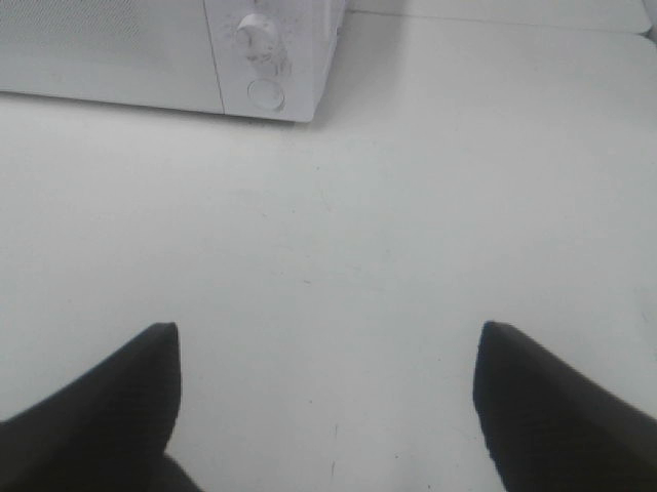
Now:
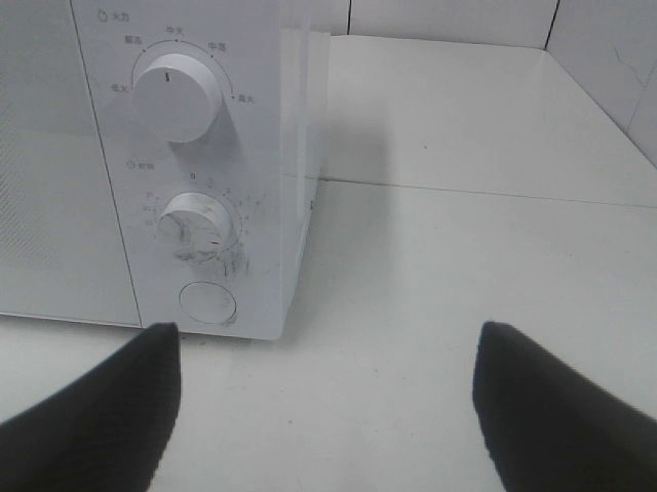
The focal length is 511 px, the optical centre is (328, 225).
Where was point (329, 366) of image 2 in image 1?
[345, 140]
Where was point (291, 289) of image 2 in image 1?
[320, 89]
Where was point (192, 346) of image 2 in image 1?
[256, 128]
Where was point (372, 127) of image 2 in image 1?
out of view
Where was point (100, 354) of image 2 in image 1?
[199, 129]
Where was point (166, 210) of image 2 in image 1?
[240, 25]
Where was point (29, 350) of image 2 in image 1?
[154, 125]
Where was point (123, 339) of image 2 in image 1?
[212, 121]
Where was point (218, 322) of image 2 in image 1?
[272, 108]
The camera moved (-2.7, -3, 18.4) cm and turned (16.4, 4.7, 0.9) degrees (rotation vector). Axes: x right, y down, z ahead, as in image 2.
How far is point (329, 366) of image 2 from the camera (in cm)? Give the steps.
Match in image 1: (345, 140)
Lens distortion: small
Corrected for the turn = (345, 140) rotated by (-16.4, -4.7, -0.9) degrees = (303, 287)
Disparity in y = 287 − 366 = -79 px
Pixels from centre = 287 − 225 = 62 px
Depth = (focal length × move down − pixels from centre × move ahead) / disparity = (511 × (-3) − 62 × 18.4) / (-79) = (-1533 − 1140.8) / (-79) = -2673.8 / (-79) = 33.8 cm
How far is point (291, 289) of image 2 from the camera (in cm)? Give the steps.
Match in image 1: (320, 89)
Lens distortion: small
Corrected for the turn = (320, 89) rotated by (-16.4, -4.7, -0.9) degrees = (278, 239)
Disparity in y = 239 − 289 = -50 px
Pixels from centre = 239 − 225 = 14 px
Depth = (focal length × move down − pixels from centre × move ahead) / disparity = (511 × (-3) − 14 × 18.4) / (-50) = (-1533 − 257.6) / (-50) = -1790.6 / (-50) = 35.8 cm
